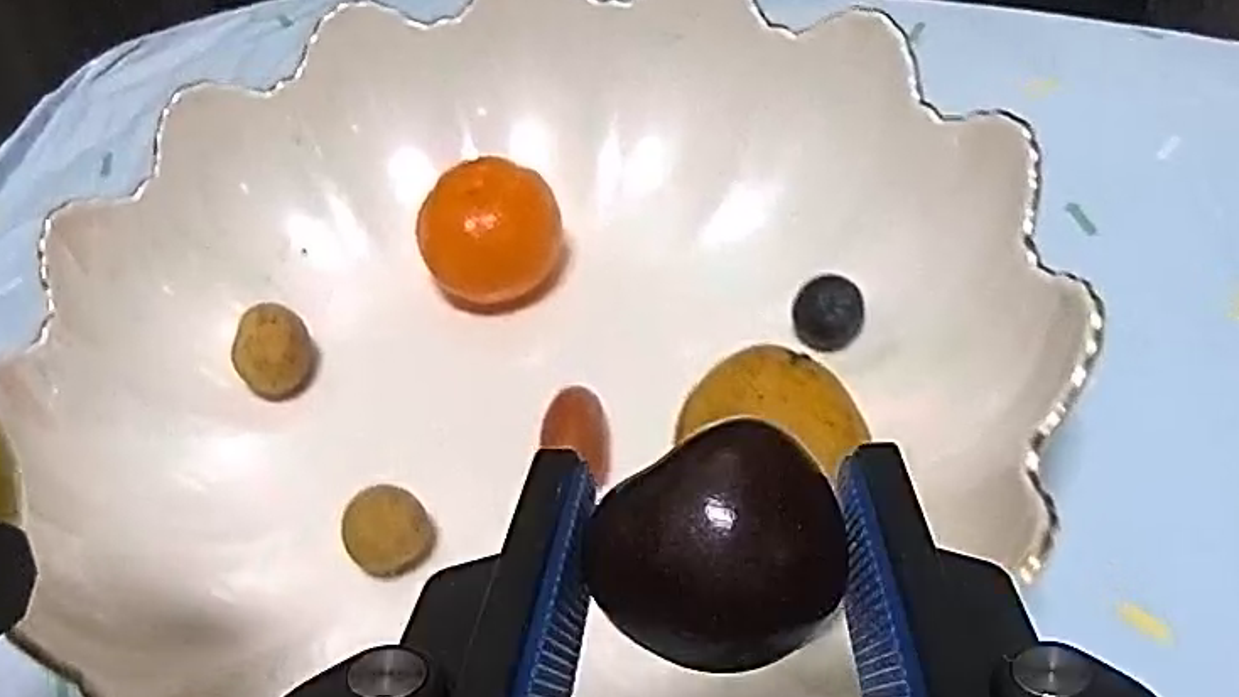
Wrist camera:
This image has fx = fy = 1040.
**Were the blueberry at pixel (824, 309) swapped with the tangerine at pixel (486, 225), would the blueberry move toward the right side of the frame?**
no

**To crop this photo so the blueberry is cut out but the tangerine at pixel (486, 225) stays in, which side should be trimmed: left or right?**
right

